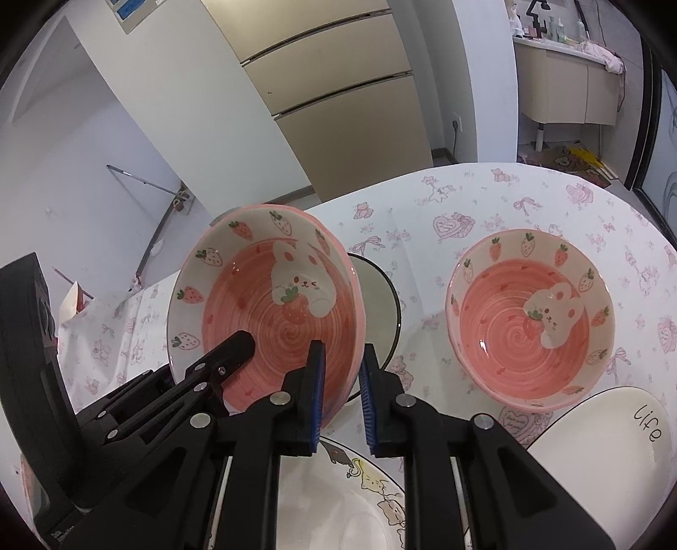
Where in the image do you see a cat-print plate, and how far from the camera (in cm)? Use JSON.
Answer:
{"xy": [364, 499], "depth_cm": 13.0}

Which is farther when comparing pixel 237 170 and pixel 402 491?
pixel 237 170

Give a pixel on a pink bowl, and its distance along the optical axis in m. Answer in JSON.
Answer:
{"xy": [262, 305], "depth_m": 0.160}

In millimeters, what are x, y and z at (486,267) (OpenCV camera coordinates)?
(106, -11, 162)

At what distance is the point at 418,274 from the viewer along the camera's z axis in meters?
0.227

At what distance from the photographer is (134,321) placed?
372 millimetres

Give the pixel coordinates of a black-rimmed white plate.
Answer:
(383, 305)

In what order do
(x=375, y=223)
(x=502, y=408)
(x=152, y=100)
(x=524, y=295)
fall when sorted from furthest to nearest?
1. (x=152, y=100)
2. (x=375, y=223)
3. (x=524, y=295)
4. (x=502, y=408)

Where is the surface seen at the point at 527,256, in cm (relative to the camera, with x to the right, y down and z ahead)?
(13.8, -2.0, 15.3)

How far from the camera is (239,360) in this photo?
141mm

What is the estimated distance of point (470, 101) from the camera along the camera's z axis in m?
0.767

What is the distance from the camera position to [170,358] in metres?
0.126

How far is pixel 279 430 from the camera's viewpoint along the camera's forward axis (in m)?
0.067

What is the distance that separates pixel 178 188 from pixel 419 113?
10.173ft

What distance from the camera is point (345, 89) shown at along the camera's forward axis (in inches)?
27.24

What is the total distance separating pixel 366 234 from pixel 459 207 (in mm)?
108

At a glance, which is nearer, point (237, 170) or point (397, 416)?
point (397, 416)

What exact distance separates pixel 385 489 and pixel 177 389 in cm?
13.3

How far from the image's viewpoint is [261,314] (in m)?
0.160

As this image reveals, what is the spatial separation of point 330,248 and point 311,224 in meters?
0.014
